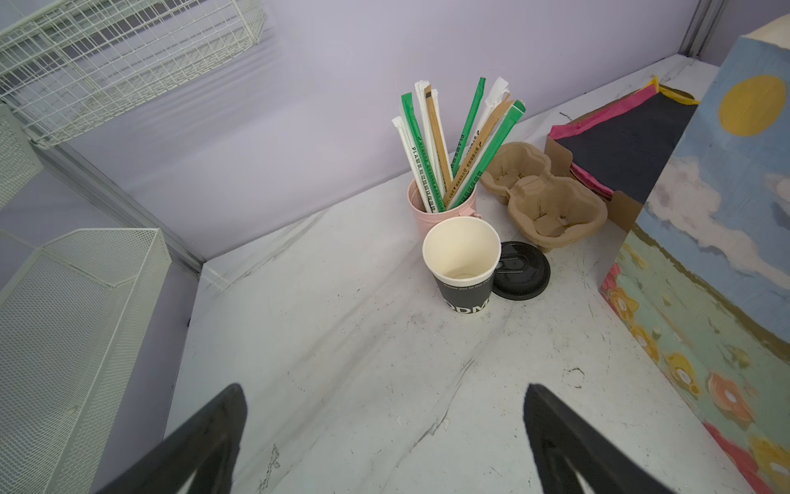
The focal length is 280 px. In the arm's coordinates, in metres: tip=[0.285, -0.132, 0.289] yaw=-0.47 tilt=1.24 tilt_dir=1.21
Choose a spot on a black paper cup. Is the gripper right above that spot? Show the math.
Black paper cup: pixel (462, 248)
Where the gripper would land: (459, 482)
Offset right in the picture ≈ 0.051 m
Offset up in the picture ≈ 0.215 m
Picture right, in the arm's axes = (cos(yaw), sin(yaw)) = (cos(-0.47), sin(-0.47)) = (0.892, -0.453)
Picture up, in the arm's axes = (-sin(yaw), cos(yaw)) = (0.453, 0.892)
Move = offset right × picture right + offset up × picture up = 0.051 × (0.892, -0.453) + 0.215 × (0.453, 0.892) = (0.143, 0.169) m
Target = tip + move = (0.285, -0.132) + (0.143, 0.169) = (0.428, 0.037) m
Distance to move = √(0.143² + 0.169²) = 0.221 m
Lined up (within 0.02 m)? 0.221 ≥ 0.02, so no
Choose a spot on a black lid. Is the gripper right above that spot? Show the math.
Black lid: pixel (522, 271)
Where the gripper would land: (459, 482)
Offset right in the picture ≈ 0.127 m
Offset up in the picture ≈ 0.206 m
Picture right, in the arm's axes = (cos(yaw), sin(yaw)) = (cos(-0.47), sin(-0.47)) = (0.892, -0.453)
Picture up, in the arm's axes = (-sin(yaw), cos(yaw)) = (0.453, 0.892)
Move = offset right × picture right + offset up × picture up = 0.127 × (0.892, -0.453) + 0.206 × (0.453, 0.892) = (0.207, 0.126) m
Target = tip + move = (0.285, -0.132) + (0.207, 0.126) = (0.492, -0.006) m
Distance to move = √(0.207² + 0.126²) = 0.242 m
Lined up (within 0.02 m)? 0.242 ≥ 0.02, so no
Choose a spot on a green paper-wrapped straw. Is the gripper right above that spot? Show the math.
Green paper-wrapped straw: pixel (481, 83)
Where the gripper would land: (459, 482)
Offset right in the picture ≈ 0.108 m
Offset up in the picture ≈ 0.331 m
Picture right, in the arm's axes = (cos(yaw), sin(yaw)) = (cos(-0.47), sin(-0.47)) = (0.892, -0.453)
Picture up, in the arm's axes = (-sin(yaw), cos(yaw)) = (0.453, 0.892)
Move = offset right × picture right + offset up × picture up = 0.108 × (0.892, -0.453) + 0.331 × (0.453, 0.892) = (0.246, 0.246) m
Target = tip + move = (0.285, -0.132) + (0.246, 0.246) = (0.531, 0.114) m
Distance to move = √(0.246² + 0.246²) = 0.348 m
Lined up (within 0.02 m)? 0.348 ≥ 0.02, so no
